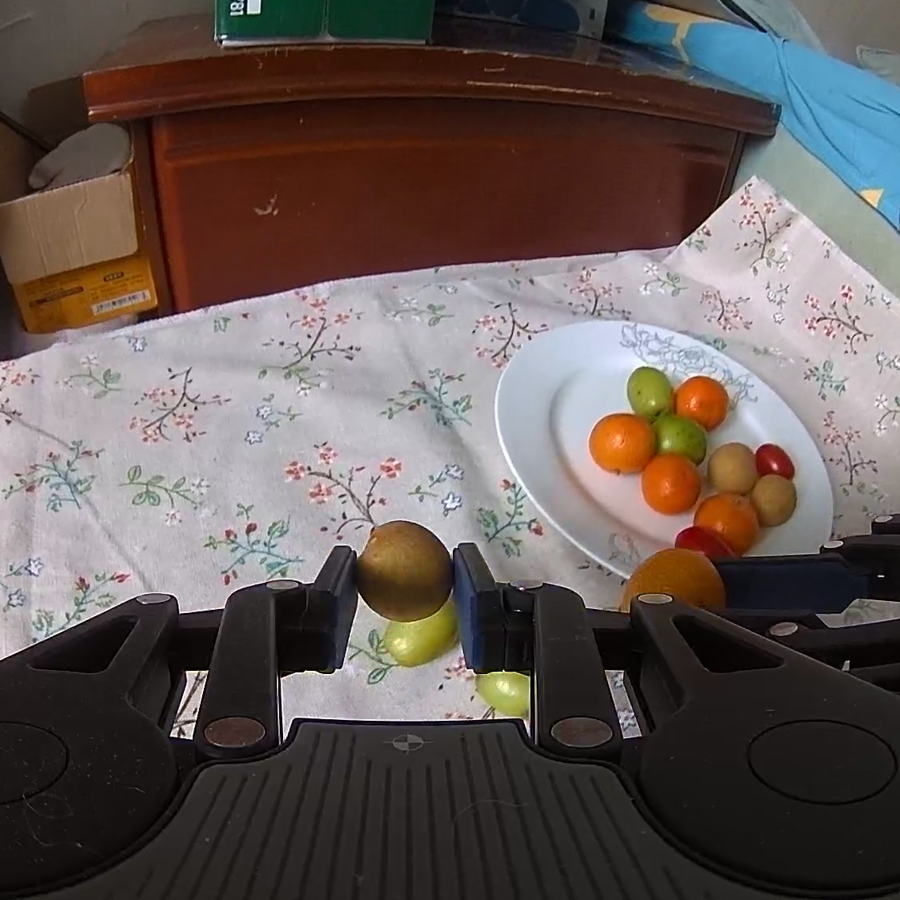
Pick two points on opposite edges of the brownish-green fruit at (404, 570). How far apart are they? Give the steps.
Physical size ≈ 2.5 cm
Edges: (404, 521), (404, 621)
Size in the image = 621 − 521 = 100 px
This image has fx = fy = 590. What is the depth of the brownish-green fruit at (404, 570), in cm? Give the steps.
Distance from the camera = focal length × physical size / size in the image = 590 × 2.5 / 100 = 14.8 cm
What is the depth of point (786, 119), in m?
0.37
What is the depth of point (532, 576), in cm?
24.7
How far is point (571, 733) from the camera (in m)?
0.06
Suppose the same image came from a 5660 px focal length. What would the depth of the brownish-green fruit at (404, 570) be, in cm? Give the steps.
Distance from the camera = focal length × physical size / size in the image = 5660 × 2.5 / 100 = 141.5 cm
